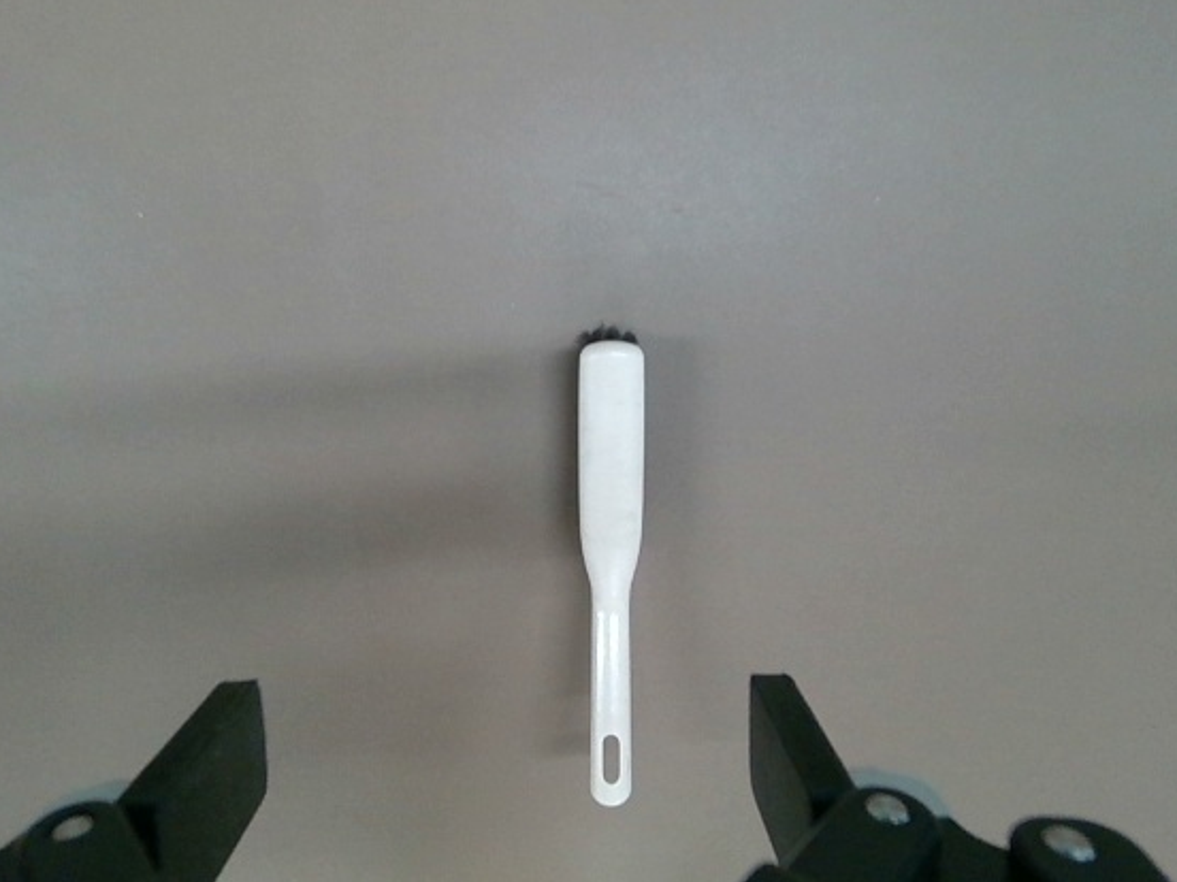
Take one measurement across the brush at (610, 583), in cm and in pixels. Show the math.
Physical size ≈ 29.5 cm
Endpoints: (610, 339), (610, 806)
Size in the image = 806 − 339 = 467 px
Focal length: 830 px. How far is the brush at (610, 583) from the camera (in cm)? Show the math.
Depth = focal length × physical size ÷ size in the image = 830 × 29.5 ÷ 467 = 52.4 cm
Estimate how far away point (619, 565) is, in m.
0.50
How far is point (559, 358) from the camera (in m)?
0.53
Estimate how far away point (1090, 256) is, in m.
0.52
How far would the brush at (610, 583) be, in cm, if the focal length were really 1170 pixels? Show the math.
Depth = focal length × physical size ÷ size in the image = 1170 × 29.5 ÷ 467 = 73.9 cm
